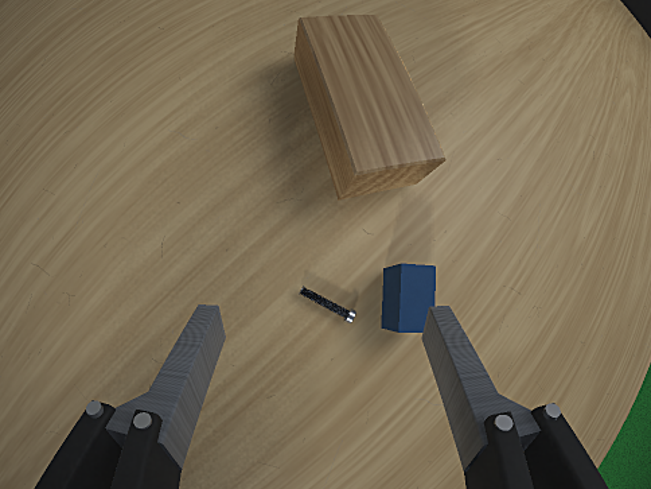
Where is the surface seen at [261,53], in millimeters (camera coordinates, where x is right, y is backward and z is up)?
(-42, -183, 128)

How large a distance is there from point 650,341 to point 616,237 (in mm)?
143

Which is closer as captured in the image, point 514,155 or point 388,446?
point 388,446

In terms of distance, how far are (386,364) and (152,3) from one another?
316 mm

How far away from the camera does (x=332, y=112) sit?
14.1cm

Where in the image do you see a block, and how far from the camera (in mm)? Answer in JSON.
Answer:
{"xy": [408, 297], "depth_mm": 144}

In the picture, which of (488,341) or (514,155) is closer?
(488,341)

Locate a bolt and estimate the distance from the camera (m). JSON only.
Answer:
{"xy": [328, 305], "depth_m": 0.157}

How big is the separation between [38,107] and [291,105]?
0.196 meters

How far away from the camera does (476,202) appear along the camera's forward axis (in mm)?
188

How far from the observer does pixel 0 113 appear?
0.472 feet

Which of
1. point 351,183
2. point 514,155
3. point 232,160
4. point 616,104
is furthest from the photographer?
point 616,104

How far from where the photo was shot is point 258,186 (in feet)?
0.549

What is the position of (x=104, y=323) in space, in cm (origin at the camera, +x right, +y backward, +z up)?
(-12.2, -14.1, -4.3)

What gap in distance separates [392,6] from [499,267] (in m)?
0.224

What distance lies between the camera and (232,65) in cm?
17.8

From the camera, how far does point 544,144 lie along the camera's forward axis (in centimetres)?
21.1

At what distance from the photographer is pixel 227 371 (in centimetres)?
14.9

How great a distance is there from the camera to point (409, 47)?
0.668 feet
